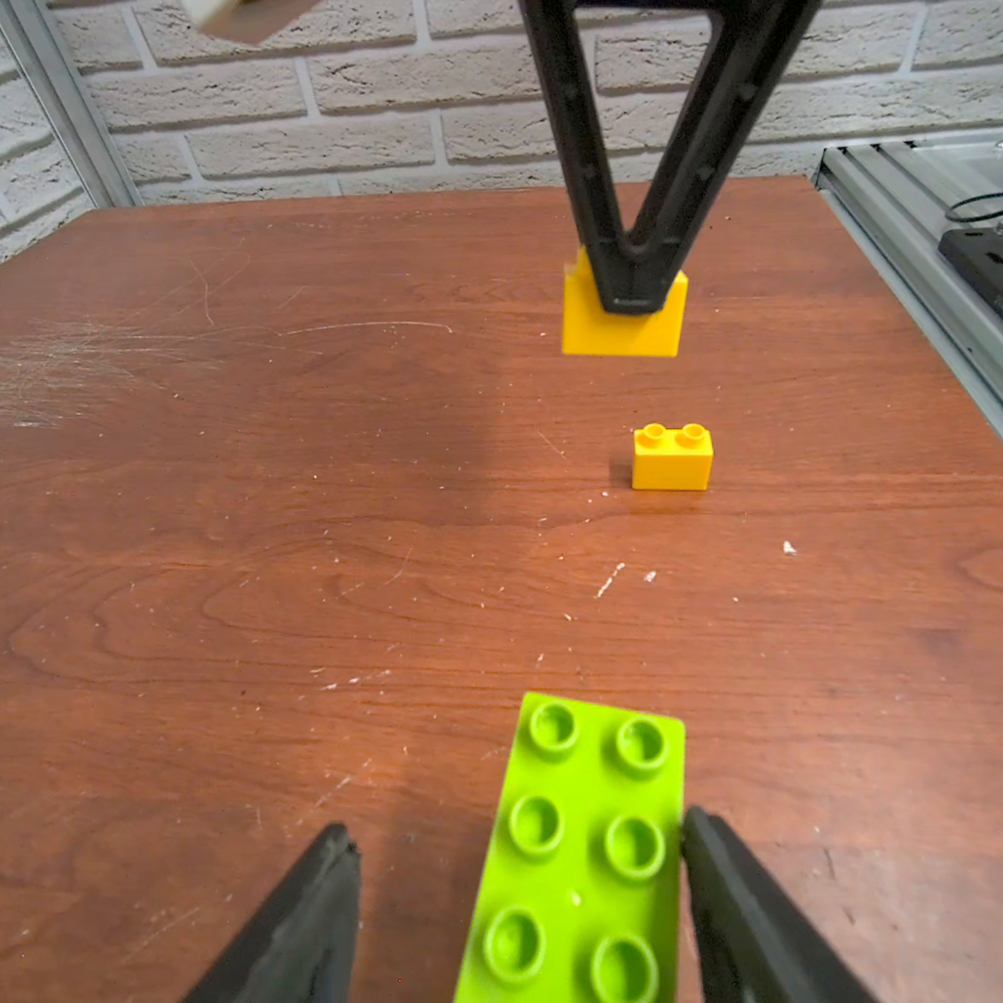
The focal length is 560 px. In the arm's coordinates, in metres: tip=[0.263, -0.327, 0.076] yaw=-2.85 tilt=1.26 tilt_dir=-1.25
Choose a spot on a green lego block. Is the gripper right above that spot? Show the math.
Green lego block: pixel (575, 913)
Where the gripper would land: (530, 840)
Error right in the picture: about 0.008 m
Error up in the picture: about -0.010 m
Picture right, in the arm's axes = (cos(yaw), sin(yaw)) = (cos(-2.85), sin(-2.85)) = (-0.958, -0.287)
Picture up, in the arm's axes = (-sin(yaw), cos(yaw)) = (0.287, -0.958)
Move = error right * picture right + error up * picture up = 0.008 * (-0.958, -0.287) + (-0.010) * (0.287, -0.958) = (-0.011, 0.007) m
Target = tip + move = (0.263, -0.327) + (-0.011, 0.007) = (0.252, -0.320) m
Distance to move = sqrt((-0.011)^2 + 0.007^2) = 0.013 m
Lined up (within 0.02 m)? 0.013 < 0.02, so yes
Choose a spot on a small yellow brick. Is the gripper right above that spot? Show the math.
Small yellow brick: pixel (669, 454)
Where the gripper would land: (530, 840)
Error right in the picture: about 0.054 m
Error up in the picture: about 0.147 m
Picture right, in the arm's axes = (cos(yaw), sin(yaw)) = (cos(-2.85), sin(-2.85)) = (-0.958, -0.287)
Picture up, in the arm's axes = (-sin(yaw), cos(yaw)) = (0.287, -0.958)
Move = error right * picture right + error up * picture up = 0.054 * (-0.958, -0.287) + 0.147 * (0.287, -0.958) = (-0.010, -0.156) m
Target = tip + move = (0.263, -0.327) + (-0.010, -0.156) = (0.253, -0.483) m
Distance to move = sqrt((-0.010)^2 + (-0.156)^2) = 0.156 m
Lined up (within 0.02 m)? 0.156 >= 0.02, so no
